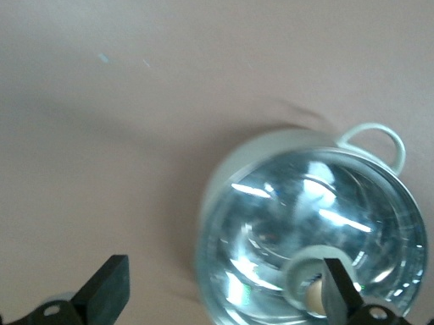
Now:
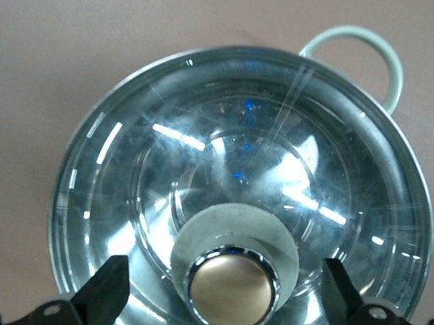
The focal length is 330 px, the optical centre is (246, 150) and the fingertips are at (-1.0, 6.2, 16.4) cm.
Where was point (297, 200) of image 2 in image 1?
[334, 219]
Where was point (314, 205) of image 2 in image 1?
[345, 220]
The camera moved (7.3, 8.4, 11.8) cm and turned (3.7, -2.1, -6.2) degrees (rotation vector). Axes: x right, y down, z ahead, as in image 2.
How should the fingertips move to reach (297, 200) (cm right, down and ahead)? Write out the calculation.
Same point in image 1: (334, 219)
Lens distortion: small
Corrected for the turn = (334, 219) rotated by (-3.7, 2.1, 6.2) degrees = (339, 252)
Shift in y = 252 - 200 = 52 px
Pixels from centre = 252 - 150 = 102 px
Depth = (focal length * move down - pixels from centre * move ahead) / shift = (330 * 8.4 - 102 * 11.8) / 52 = (2772 - 1203.6) / 52 = 1568.4 / 52 = 30.2 cm
Right of the camera = (x - centre x) * depth / focal length = (297 - 246) * 30.2 / 330 = 4.7 cm
Down from the camera = (y - centre y) * depth / focal length = (200 - 150) * 30.2 / 330 = 4.6 cm
Offset = (right, down, depth) - fingertips = (4.7, 4.6, 30.2) - (-1.0, 6.2, 16.4) = (5.7, -1.6, 13.8) cm
Between the fingers? no
